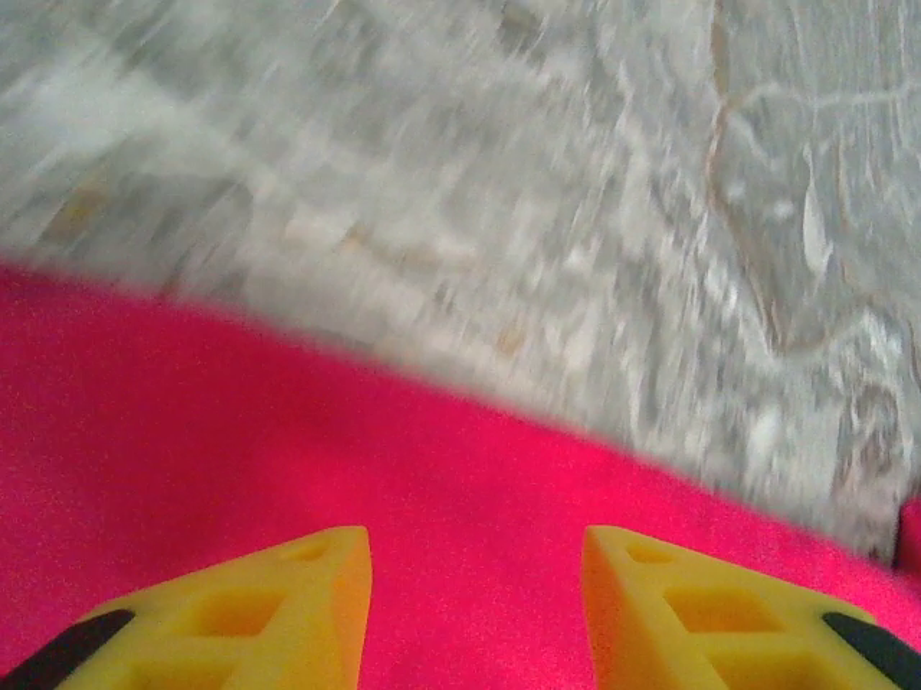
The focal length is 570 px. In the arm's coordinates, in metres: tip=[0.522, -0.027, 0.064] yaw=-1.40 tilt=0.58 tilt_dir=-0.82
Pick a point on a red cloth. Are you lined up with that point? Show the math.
Red cloth: pixel (177, 442)
Going straight down, the gripper lands at: (386, 474)
Offset right in the image ≈ -0.042 m
Offset up in the image ≈ 0.014 m
Image right, in the arm's axes = (cos(yaw), sin(yaw)) = (cos(-1.40), sin(-1.40)) = (0.170, -0.985)
Image up, in the arm's axes = (-sin(yaw), cos(yaw)) = (0.985, 0.170)
Move = offset right × image right + offset up × image up = -0.042 × (0.170, -0.985) + 0.014 × (0.985, 0.170) = (0.007, 0.044) m
Goal = tip + move = (0.522, -0.027) + (0.007, 0.044) = (0.529, 0.017) m
Length of the move = √(0.007² + 0.044²) = 0.045 m
Lined up (within 0.02 m)? 0.045 ≥ 0.02, so no
